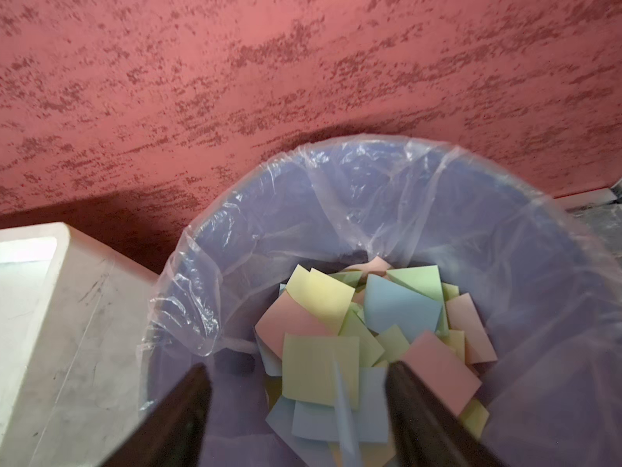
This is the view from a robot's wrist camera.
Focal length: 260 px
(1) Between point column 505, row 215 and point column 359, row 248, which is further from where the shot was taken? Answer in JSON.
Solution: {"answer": "point column 359, row 248"}
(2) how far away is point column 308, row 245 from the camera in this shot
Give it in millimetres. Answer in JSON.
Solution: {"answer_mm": 277}
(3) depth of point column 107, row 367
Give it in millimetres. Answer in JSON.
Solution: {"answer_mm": 250}
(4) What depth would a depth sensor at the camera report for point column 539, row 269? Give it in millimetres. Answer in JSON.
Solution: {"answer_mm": 150}
